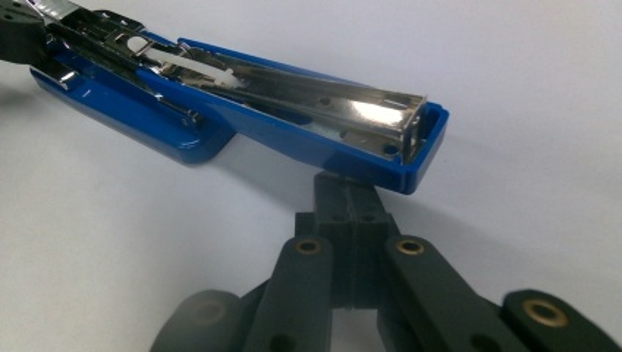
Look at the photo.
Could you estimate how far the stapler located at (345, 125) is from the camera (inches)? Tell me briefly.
From where the picture was taken, the stapler located at (345, 125) is about 3.6 inches away.
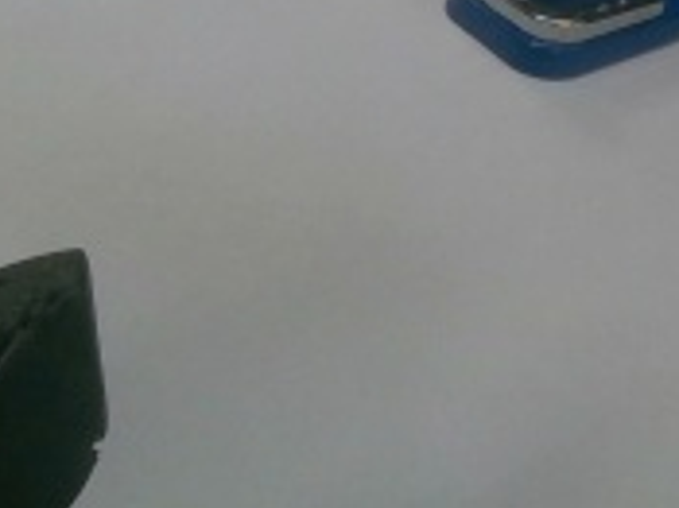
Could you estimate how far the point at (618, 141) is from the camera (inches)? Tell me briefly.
From where the picture was taken, the point at (618, 141) is about 9.0 inches away.
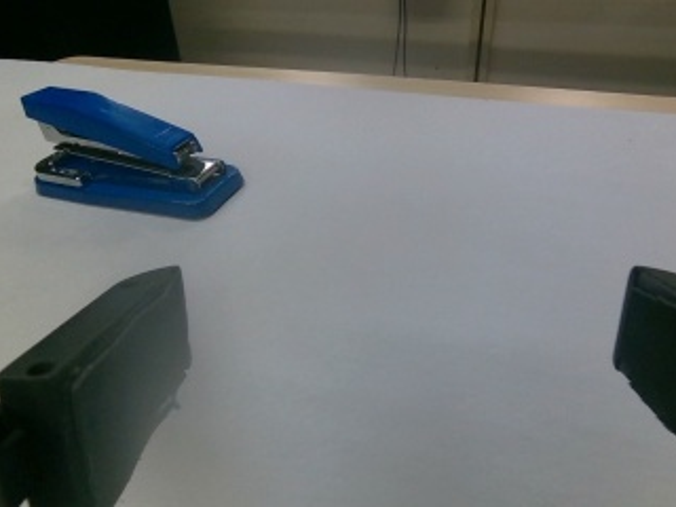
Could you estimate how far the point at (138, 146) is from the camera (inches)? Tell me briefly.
From where the picture was taken, the point at (138, 146) is about 10.4 inches away.
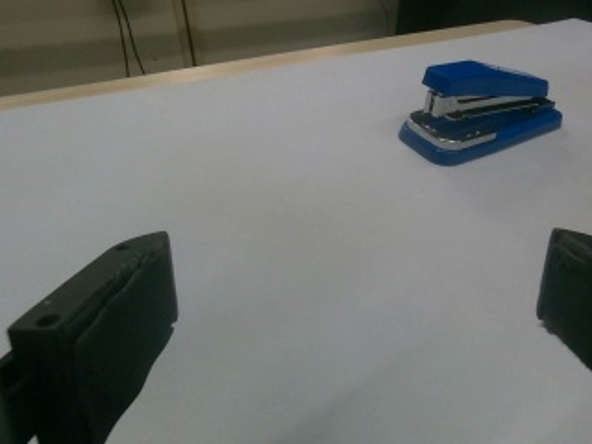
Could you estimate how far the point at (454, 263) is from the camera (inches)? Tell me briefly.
From where the picture was taken, the point at (454, 263) is about 8.1 inches away.
